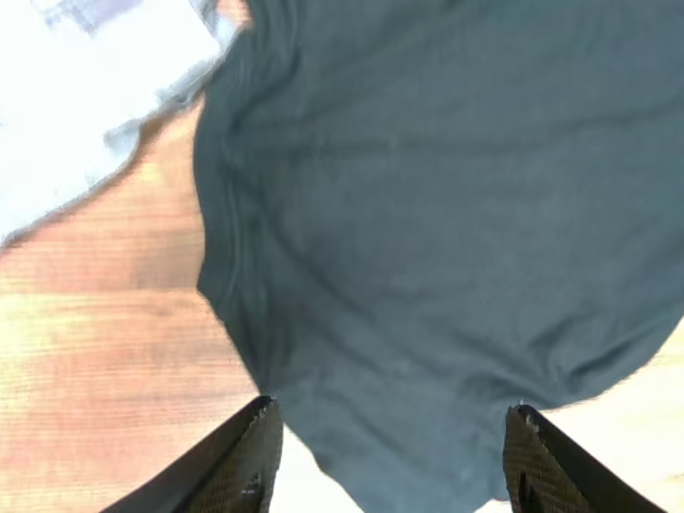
With the cloth at 63,70 as the goal, is the required motion of the black garment at 498,171 to the left or to the right in the image?
left
Does moving the gripper forward 20cm result in the fingertips passing the cloth at 63,70? Reply YES or NO.
YES
If the cloth at 63,70 were slid to the black garment at 498,171, which way would it move in the image, down or up?
down
Is the cloth at 63,70 at a smaller or larger distance from the camera than the black garment at 498,171? Say closer or farther.
closer
